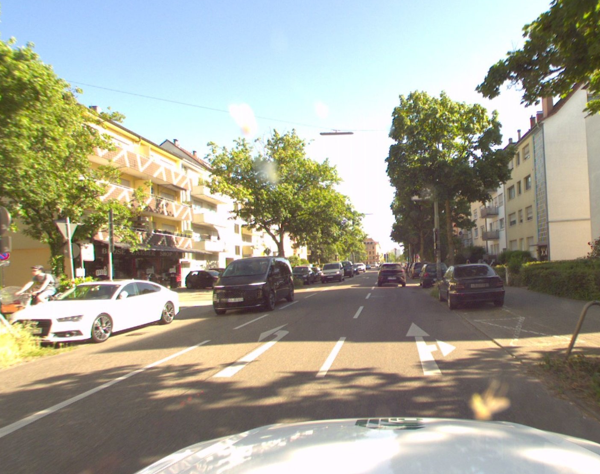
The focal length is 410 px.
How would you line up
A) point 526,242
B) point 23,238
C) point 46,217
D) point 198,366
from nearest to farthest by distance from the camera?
point 198,366
point 46,217
point 23,238
point 526,242

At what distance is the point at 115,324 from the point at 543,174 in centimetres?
3219

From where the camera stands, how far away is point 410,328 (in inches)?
355

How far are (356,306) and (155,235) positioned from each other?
2442 centimetres

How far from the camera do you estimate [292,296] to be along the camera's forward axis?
1823 cm

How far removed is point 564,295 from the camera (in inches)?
501

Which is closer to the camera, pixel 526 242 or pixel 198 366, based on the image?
pixel 198 366

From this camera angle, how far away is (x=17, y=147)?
29.7 feet

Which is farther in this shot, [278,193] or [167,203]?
[167,203]

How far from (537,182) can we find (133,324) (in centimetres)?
3264

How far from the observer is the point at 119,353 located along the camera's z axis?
341 inches

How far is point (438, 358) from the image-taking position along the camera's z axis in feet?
20.2

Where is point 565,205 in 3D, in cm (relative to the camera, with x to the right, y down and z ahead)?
(2103, -256, 2950)

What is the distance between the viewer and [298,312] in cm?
1334

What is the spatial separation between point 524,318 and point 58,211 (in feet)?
79.9

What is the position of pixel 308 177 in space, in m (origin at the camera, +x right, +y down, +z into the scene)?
(0.92, -4.48, 32.40)

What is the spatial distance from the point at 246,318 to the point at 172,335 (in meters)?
2.64

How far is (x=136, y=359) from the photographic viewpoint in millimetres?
7874

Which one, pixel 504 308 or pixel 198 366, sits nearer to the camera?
pixel 198 366

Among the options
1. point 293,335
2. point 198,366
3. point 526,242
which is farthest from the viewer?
point 526,242

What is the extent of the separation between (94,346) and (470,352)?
8.21 metres

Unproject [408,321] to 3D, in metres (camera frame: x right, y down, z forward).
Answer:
(2.79, 2.13, 10.06)

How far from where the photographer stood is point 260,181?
32.5m
